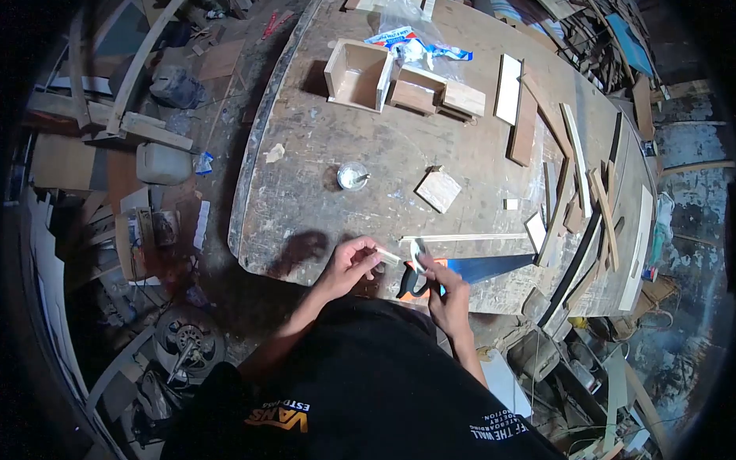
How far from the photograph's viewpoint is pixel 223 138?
1.317 m

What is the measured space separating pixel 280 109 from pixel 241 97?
3.399ft

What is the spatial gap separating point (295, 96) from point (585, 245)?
4.042 ft

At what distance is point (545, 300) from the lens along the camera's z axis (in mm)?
734

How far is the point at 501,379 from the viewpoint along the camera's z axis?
1218mm

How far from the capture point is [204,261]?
1.388m

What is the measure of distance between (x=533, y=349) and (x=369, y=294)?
141.6 centimetres

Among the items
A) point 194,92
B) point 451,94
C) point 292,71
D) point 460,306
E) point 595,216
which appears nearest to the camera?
point 460,306

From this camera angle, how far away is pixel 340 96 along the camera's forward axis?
622 millimetres

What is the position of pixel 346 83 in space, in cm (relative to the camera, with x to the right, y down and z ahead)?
(-6.3, -42.8, 61.2)

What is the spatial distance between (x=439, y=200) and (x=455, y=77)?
0.430 metres

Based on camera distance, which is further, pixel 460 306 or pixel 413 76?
pixel 413 76

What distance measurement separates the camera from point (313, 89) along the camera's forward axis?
62.8 centimetres

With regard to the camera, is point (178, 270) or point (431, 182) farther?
point (178, 270)

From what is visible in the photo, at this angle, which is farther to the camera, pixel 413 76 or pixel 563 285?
pixel 563 285

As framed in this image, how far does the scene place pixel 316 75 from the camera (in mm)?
616

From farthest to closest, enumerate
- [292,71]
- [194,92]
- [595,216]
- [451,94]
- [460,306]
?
[194,92] → [595,216] → [292,71] → [451,94] → [460,306]

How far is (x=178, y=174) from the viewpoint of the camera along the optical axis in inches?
45.17

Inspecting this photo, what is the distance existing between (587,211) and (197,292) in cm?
224.7

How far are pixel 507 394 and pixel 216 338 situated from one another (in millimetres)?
2000

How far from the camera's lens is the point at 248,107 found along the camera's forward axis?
51.44 inches

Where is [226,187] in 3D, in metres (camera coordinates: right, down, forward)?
(-0.930, -0.282, 1.377)

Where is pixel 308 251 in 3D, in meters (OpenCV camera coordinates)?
(-0.168, 0.061, 0.667)
